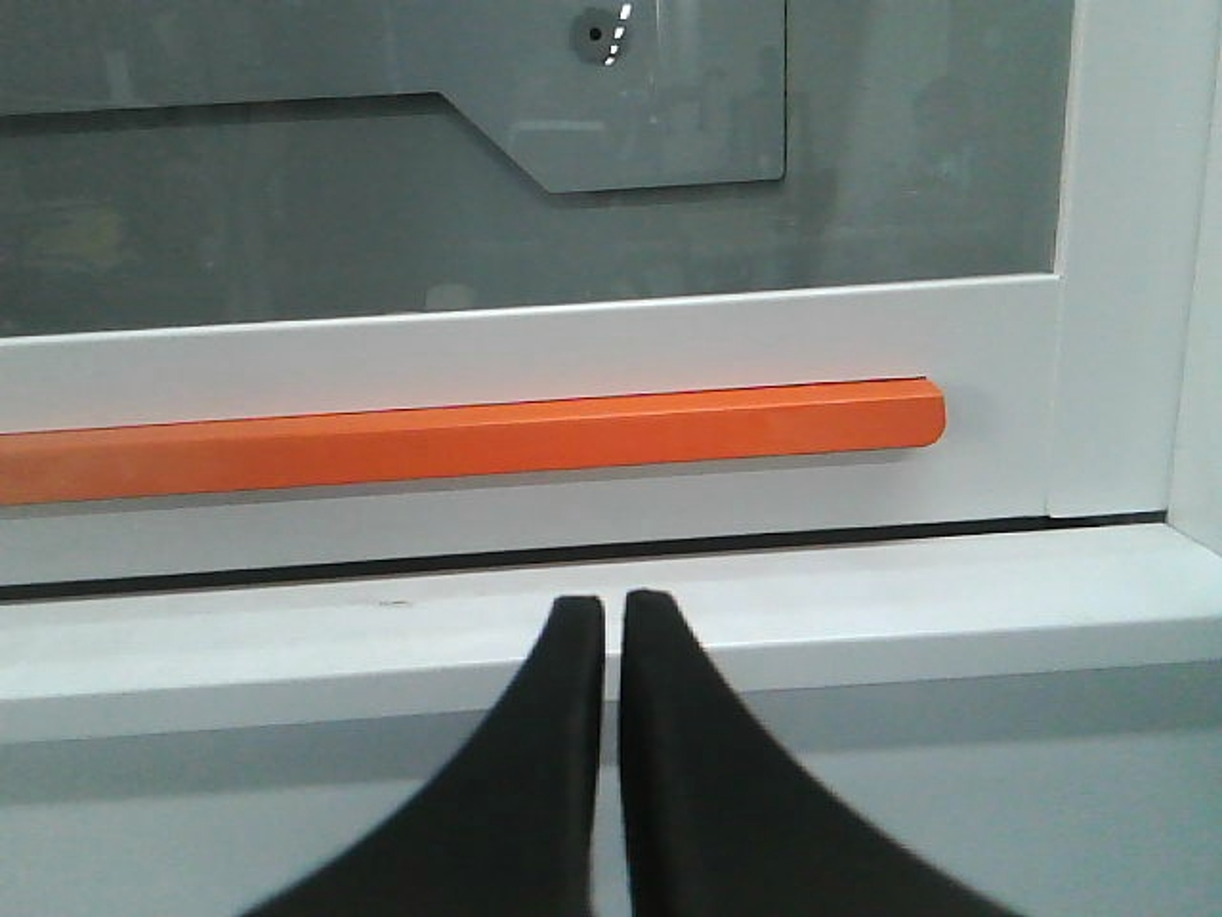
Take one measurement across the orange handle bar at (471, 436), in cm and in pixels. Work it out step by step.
True size ≈ 3.0 cm
Edge pixels: (470, 405), (474, 477)
Size in the image = √((474 − 470)² + (477 − 405)²) = 72 px
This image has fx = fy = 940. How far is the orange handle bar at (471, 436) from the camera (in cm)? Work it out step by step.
Depth = focal length × true size / size in the image = 940 × 3.0 / 72 = 39.2 cm
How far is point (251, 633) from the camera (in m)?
0.360
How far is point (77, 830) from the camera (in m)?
0.364
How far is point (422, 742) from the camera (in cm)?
35.9
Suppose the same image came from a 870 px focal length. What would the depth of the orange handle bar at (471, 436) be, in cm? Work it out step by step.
Depth = focal length × true size / size in the image = 870 × 3.0 / 72 = 36.2 cm
